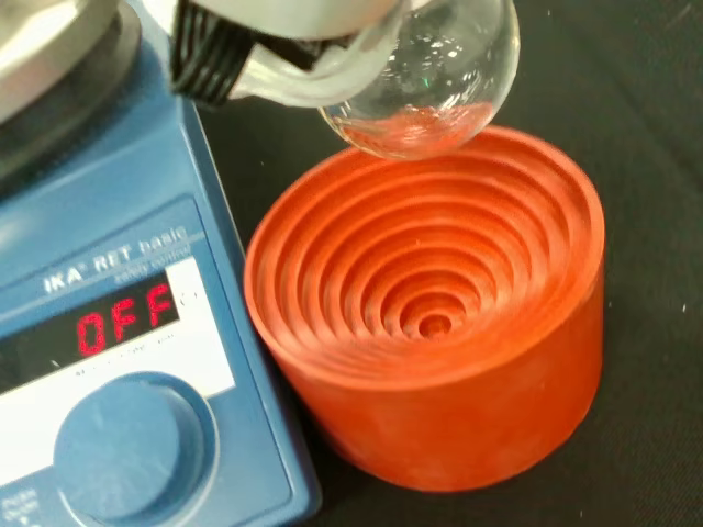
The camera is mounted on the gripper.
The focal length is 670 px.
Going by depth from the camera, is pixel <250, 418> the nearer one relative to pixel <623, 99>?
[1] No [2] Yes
2
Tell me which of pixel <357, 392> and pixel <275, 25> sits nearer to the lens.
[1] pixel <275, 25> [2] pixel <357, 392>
1
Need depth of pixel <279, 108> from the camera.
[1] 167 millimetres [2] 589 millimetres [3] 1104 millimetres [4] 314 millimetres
4
